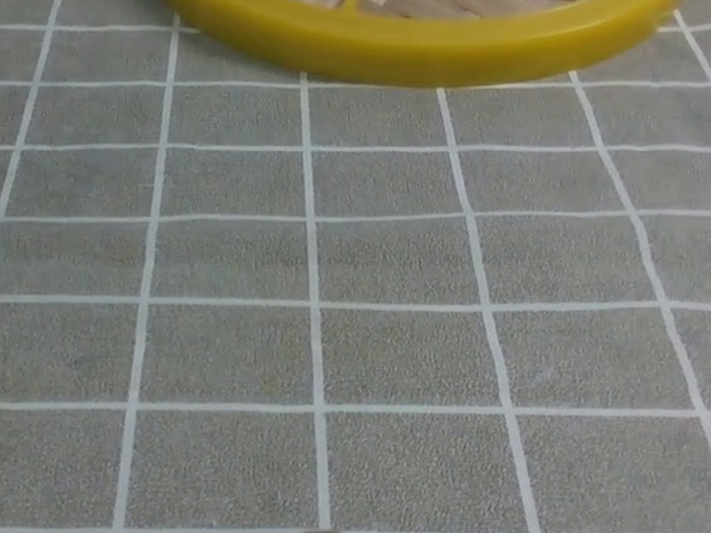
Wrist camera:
Input: Which one is more in the foreground, the spot at 612,473 or the spot at 616,180?
1. the spot at 616,180
2. the spot at 612,473
Output: 2.
Input: Could you estimate how far the spot at 32,208 is from the camera?
1. 214 millimeters
2. 358 millimeters
3. 600 millimeters
Output: 2.
Input: Distance of the spot at 624,418 from the lens?
1. 190 millimeters
2. 304 millimeters
3. 484 millimeters
Output: 2.
Input: What is the depth value of the spot at 497,102?
1. 421 millimeters
2. 845 millimeters
Output: 1.
Input: Depth to the spot at 399,262, please.
1. 203 millimeters
2. 348 millimeters
3. 1024 millimeters
4. 597 millimeters
Output: 2.
Input: Depth reading at the spot at 456,373?
1. 312 millimeters
2. 672 millimeters
Output: 1.
Input: how far away is the spot at 399,262 from the spot at 616,180
1. 158 millimeters
2. 85 millimeters
3. 296 millimeters
Output: 2.
